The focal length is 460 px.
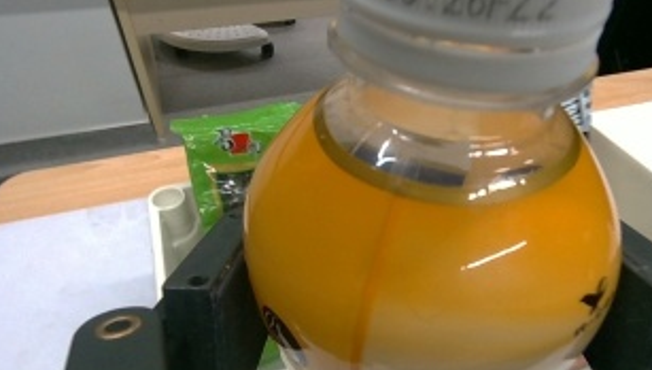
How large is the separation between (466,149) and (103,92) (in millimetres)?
1449

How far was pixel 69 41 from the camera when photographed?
1.228 meters

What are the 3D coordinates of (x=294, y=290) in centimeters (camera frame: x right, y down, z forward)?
(-0.4, 1.5, 6.5)

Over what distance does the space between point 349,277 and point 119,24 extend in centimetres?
137.0

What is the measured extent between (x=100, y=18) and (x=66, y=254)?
42.17 inches

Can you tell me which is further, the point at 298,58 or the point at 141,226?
the point at 298,58

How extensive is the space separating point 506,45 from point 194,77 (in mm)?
1825

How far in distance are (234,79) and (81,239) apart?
148.7 centimetres

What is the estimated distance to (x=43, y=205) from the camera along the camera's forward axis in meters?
0.393

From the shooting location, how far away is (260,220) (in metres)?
0.072

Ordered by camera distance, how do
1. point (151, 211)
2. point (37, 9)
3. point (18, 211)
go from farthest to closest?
point (37, 9) > point (18, 211) > point (151, 211)

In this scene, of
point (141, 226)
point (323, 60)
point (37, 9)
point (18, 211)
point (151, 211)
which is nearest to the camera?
point (151, 211)

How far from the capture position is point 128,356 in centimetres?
6.2

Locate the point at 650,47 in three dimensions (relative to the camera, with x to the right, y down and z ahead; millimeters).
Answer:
(961, -407, 1294)

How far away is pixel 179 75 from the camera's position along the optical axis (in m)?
1.780

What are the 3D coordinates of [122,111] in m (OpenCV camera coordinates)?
(-0.585, -0.210, 1.395)

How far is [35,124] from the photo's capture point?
1.338 meters

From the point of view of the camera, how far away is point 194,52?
191.2cm

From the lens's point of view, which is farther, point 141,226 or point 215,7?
point 215,7

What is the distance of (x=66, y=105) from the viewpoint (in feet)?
4.372

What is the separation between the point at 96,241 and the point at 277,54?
65.81 inches

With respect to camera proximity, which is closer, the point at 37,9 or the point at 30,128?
the point at 37,9

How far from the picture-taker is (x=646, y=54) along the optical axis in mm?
1308
